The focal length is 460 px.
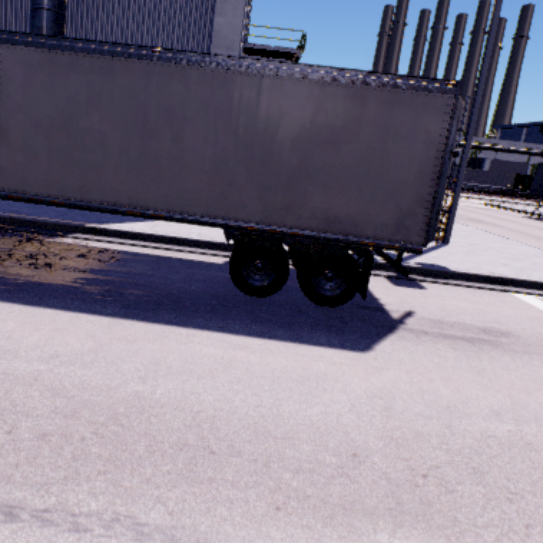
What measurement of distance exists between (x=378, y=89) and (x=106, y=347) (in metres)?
5.76

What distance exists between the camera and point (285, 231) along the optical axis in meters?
8.00

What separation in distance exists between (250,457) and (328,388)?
1676 mm

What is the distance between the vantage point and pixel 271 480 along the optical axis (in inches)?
149

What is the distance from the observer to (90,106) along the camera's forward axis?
24.1 ft

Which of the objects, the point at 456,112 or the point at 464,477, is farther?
the point at 456,112

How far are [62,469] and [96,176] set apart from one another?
547 cm

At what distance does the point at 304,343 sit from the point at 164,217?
3.28 meters

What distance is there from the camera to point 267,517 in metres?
3.40

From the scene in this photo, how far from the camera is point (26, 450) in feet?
11.6

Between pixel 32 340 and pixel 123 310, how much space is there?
158 cm

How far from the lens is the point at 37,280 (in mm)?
7360

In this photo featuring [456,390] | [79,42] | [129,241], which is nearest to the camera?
[456,390]

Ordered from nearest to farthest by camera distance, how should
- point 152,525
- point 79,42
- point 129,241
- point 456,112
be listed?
point 152,525, point 79,42, point 456,112, point 129,241

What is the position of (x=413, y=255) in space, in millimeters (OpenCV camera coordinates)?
(3862, -486, 13318)

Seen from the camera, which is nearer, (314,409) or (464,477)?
(464,477)

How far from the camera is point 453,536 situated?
11.8 ft

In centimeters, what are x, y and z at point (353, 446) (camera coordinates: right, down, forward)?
(72, 159, 444)

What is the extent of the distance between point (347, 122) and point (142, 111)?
3.43 meters

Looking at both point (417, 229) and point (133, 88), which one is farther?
point (417, 229)

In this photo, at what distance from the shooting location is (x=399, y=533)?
11.5 ft

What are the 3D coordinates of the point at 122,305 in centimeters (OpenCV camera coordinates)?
(-230, 52, 686)

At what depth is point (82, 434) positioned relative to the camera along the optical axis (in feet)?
12.6
